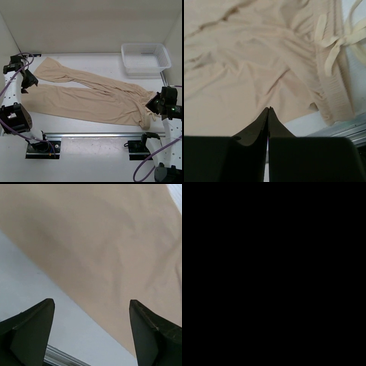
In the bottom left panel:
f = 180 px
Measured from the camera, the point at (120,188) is 258 millimetres away.
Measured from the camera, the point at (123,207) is 271 millimetres away.
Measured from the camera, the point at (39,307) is 121 millimetres away.
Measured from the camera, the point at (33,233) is 284 millimetres away.
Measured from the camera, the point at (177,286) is 339 millimetres away.
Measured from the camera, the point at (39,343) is 114 millimetres away.
